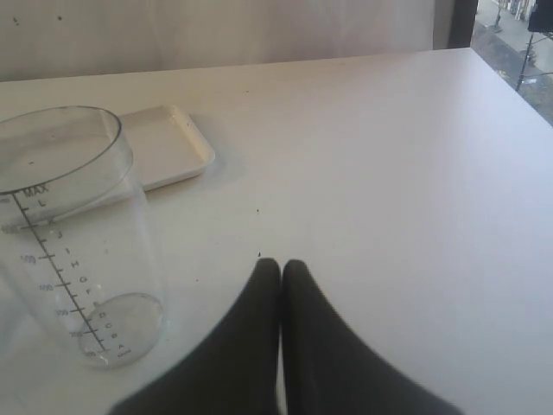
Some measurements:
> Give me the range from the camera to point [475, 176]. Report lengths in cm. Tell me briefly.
Point [475, 176] is at a depth of 42.7 centimeters.
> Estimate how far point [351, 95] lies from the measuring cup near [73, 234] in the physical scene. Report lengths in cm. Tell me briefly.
The 3D distance between the measuring cup near [73, 234] and point [351, 95] comes to 47.2 centimeters.
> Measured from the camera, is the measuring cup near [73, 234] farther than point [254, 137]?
nope
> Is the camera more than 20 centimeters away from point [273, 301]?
nope
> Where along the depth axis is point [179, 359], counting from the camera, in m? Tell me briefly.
Point [179, 359] has a depth from the camera of 0.289 meters.
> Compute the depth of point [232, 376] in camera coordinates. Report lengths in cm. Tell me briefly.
Looking through the camera, point [232, 376] is about 6.4 centimeters away.
